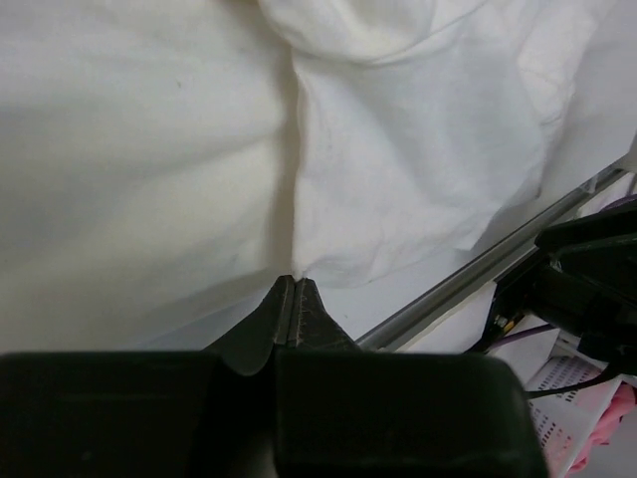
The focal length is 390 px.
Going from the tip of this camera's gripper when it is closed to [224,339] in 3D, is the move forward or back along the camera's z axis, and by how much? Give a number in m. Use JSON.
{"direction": "back", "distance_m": 0.062}

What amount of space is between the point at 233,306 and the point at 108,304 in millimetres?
50

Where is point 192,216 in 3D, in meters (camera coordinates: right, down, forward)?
(-0.039, -0.009, 0.130)

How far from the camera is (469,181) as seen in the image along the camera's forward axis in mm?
217

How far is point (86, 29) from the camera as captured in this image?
9.2 cm

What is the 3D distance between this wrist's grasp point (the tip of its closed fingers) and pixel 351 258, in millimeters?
40

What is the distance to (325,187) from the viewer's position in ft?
0.512

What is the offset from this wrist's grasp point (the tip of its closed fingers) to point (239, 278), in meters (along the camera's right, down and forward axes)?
(-0.023, -0.002, 0.008)

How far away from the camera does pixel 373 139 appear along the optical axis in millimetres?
160

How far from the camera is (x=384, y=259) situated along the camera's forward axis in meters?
0.204

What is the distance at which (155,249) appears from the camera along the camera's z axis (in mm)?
126

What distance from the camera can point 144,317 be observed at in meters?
0.136

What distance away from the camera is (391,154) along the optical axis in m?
0.171

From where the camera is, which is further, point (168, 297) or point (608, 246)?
point (608, 246)

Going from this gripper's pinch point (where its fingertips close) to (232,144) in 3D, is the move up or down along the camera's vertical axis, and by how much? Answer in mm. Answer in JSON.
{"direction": "up", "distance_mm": 49}

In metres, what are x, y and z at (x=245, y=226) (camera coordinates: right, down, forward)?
(-0.025, -0.006, 0.147)

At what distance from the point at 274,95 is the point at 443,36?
2.90 inches

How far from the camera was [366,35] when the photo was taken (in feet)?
0.407

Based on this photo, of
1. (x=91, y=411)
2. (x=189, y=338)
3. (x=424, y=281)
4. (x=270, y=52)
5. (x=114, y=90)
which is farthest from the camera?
(x=424, y=281)

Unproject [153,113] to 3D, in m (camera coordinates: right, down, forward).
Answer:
(-0.044, -0.036, 0.109)

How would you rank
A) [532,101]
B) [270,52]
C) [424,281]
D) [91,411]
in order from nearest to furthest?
[91,411] → [270,52] → [532,101] → [424,281]

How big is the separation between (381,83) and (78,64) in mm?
97

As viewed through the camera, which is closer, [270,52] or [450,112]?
[270,52]

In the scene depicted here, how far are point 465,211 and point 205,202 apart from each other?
0.537 feet

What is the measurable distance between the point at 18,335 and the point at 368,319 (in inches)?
6.96

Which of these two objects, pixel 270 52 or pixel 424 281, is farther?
pixel 424 281
